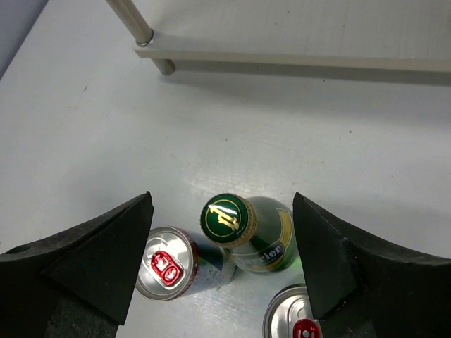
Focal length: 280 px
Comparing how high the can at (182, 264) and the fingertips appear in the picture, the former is lower.
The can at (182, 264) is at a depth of 19.2 cm.
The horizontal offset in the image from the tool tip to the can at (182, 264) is 2.9 cm left.
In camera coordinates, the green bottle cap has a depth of 13.6 cm.
